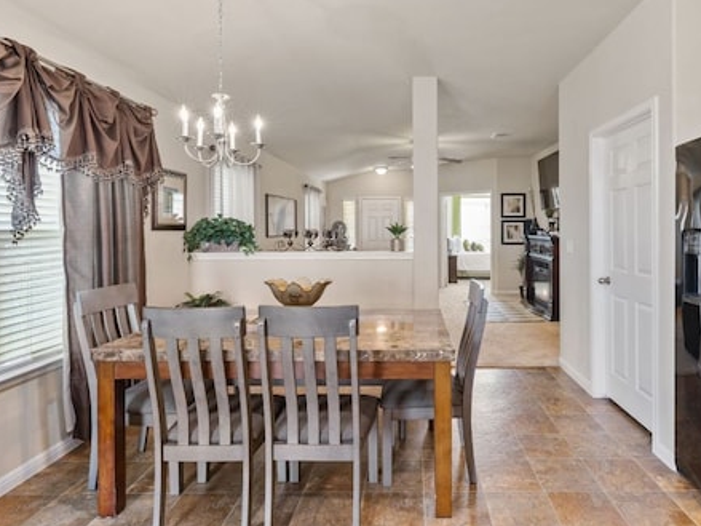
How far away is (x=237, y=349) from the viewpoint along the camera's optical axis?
212cm

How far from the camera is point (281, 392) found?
2944 millimetres

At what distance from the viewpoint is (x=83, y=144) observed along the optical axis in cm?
290

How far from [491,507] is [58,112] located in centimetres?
291

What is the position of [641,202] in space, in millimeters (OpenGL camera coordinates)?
(1839, 383, -2889)

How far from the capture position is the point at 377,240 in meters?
10.8

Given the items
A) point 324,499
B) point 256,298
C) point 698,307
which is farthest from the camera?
point 256,298

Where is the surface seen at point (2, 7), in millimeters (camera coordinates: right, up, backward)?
(-1738, 1299, -2664)

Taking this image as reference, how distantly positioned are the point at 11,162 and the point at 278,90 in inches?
91.5

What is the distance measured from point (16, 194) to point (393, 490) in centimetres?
228

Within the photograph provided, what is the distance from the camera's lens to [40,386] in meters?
3.02

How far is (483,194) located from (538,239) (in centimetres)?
273

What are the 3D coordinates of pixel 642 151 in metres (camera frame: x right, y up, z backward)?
(1.84, 0.70, -2.86)

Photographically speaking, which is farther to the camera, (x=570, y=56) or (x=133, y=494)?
(x=570, y=56)

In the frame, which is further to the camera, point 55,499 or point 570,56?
point 570,56

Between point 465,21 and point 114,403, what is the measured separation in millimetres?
2762

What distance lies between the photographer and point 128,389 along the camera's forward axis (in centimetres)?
273

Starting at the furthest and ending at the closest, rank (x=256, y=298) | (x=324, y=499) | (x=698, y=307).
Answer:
(x=256, y=298) > (x=324, y=499) > (x=698, y=307)

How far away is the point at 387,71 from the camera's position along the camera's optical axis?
3770 millimetres

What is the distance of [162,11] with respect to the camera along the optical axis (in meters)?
2.82

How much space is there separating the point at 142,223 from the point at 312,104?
200cm

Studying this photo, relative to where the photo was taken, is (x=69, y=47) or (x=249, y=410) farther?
(x=69, y=47)

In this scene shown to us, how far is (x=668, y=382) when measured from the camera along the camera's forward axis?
249cm
